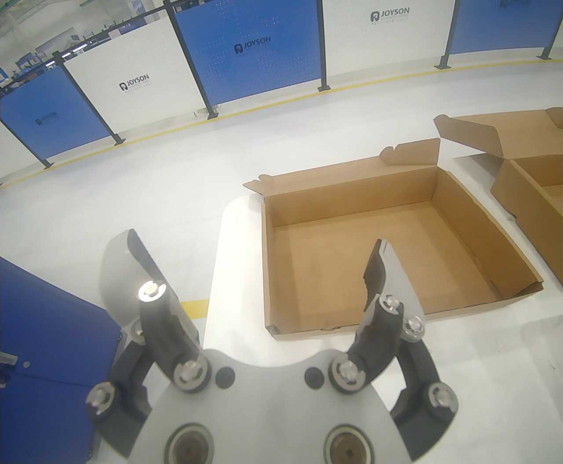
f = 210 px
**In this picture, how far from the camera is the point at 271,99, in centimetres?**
286.2

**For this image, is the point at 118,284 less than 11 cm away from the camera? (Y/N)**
Y

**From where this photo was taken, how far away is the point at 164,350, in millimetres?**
67

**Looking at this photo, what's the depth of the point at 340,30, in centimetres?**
220.5

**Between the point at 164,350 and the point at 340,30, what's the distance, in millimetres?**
3230

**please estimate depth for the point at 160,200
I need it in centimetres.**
187.3

